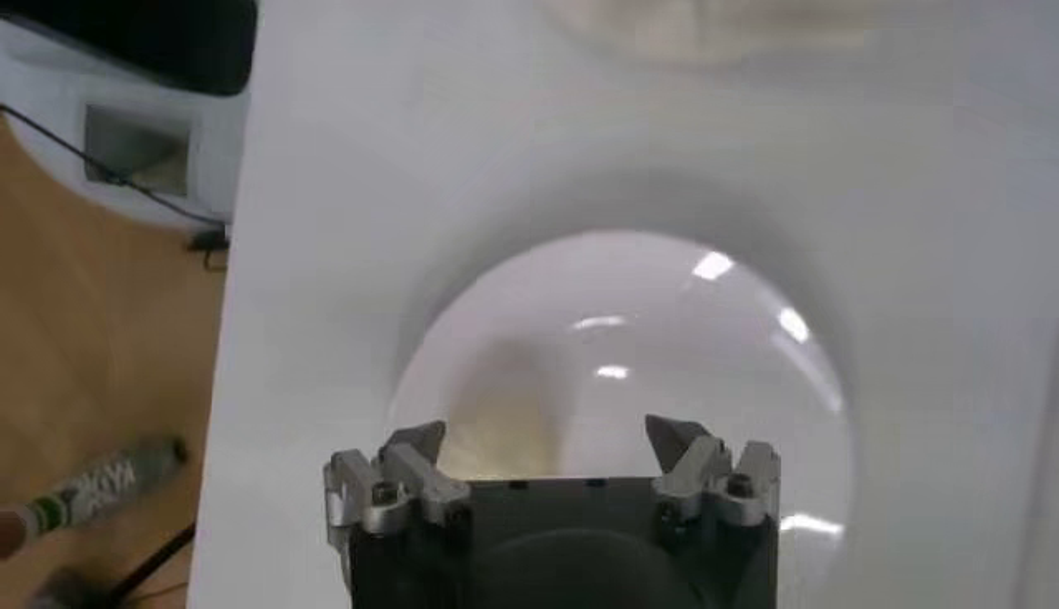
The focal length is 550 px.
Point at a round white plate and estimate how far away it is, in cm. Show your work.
Location: (619, 326)
Opposite edges: (449, 309), (851, 467)
Apparent span = sqrt((851 - 449)^2 + (467 - 309)^2) = 432 px
True span: about 29.6 cm
Distance from the camera = focal length * true span / apparent span = 550 * 29.6 / 432 = 37.7 cm
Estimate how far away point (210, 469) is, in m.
0.382
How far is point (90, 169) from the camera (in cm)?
88.2
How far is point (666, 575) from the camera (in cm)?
13.0
